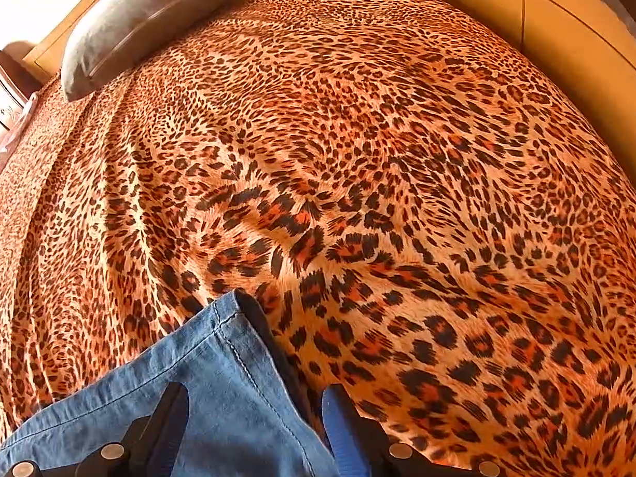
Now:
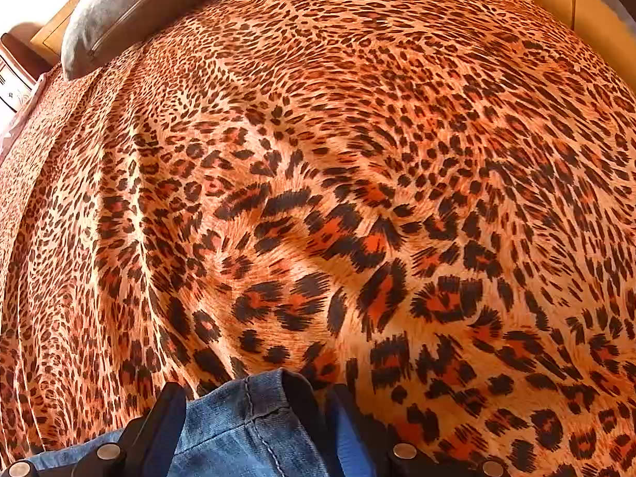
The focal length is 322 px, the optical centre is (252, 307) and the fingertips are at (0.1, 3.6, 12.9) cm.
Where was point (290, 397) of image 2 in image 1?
[242, 306]
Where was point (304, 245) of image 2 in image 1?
[256, 222]
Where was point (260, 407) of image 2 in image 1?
[223, 316]
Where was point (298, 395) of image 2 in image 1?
[249, 309]
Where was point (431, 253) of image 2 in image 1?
[341, 220]
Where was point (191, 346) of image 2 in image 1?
[179, 296]
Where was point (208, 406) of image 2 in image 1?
[190, 327]
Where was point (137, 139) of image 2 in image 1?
[135, 155]
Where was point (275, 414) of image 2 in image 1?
[233, 318]
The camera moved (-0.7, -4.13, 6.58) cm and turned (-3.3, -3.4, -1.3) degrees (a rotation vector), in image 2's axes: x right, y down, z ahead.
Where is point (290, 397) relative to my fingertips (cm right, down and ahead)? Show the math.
In image 1: (242, 306)
Lens distortion: small
With the camera's turn undone = (242, 306) rotated by (3.3, 3.4, 1.3) degrees = (261, 287)
Parallax in y = 287 - 397 = -110 px
Pixels from centre = 287 - 307 = -20 px
Depth = (focal length * move down - pixels from centre * move ahead) / parallax = (322 * (-4.13) - (-20) * 6.58) / (-110) = (-1329.86 - (-131.6)) / (-110) = -1198.26 / (-110) = 10.9 cm
Right of the camera = (x - centre x) * depth / focal length = (290 - 252) * 10.9 / 322 = 1.3 cm
Down from the camera = (y - centre y) * depth / focal length = (397 - 307) * 10.9 / 322 = 3.0 cm
From the fingertips = (right, down, depth) - fingertips = (1.3, 3.0, 10.9) - (0.1, 3.6, 12.9) = (1.2, -0.6, -2.0) cm
Would closing now pinch that exact spot? maybe
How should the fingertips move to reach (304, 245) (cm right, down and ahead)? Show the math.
In image 1: (256, 222)
Lens distortion: small
With the camera's turn undone = (256, 222) rotated by (3.3, 3.4, 1.3) degrees = (278, 202)
Parallax in y = 202 - 245 = -43 px
Pixels from centre = 202 - 307 = -105 px
Depth = (focal length * move down - pixels from centre * move ahead) / parallax = (322 * (-4.13) - (-105) * 6.58) / (-43) = (-1329.86 - (-690.9)) / (-43) = -638.96 / (-43) = 14.9 cm
Right of the camera = (x - centre x) * depth / focal length = (304 - 252) * 14.9 / 322 = 2.4 cm
Down from the camera = (y - centre y) * depth / focal length = (245 - 307) * 14.9 / 322 = -2.9 cm
From the fingertips = (right, down, depth) - fingertips = (2.4, -2.9, 14.9) - (0.1, 3.6, 12.9) = (2.3, -6.5, 2.0) cm
Would closing now pinch that exact spot? no
